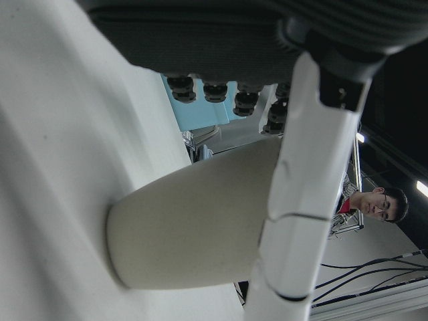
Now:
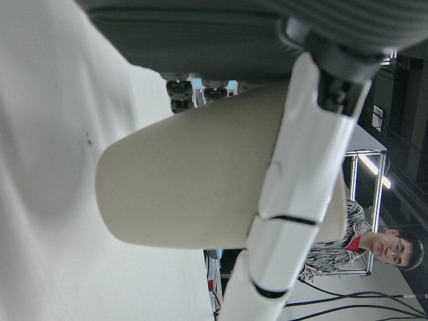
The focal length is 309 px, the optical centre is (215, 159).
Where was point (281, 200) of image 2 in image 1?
moved
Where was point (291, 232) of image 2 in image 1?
moved
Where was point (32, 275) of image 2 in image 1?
out of view
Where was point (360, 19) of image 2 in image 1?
on the gripper
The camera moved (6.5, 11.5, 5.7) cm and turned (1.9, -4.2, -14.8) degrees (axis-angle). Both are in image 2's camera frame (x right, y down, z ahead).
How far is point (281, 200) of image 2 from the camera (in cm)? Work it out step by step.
Same point in image 1: it moved, so can't triangulate
Depth: about 9.2 cm
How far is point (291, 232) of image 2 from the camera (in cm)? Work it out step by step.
Same point in image 1: it moved, so can't triangulate
Depth: about 9.3 cm
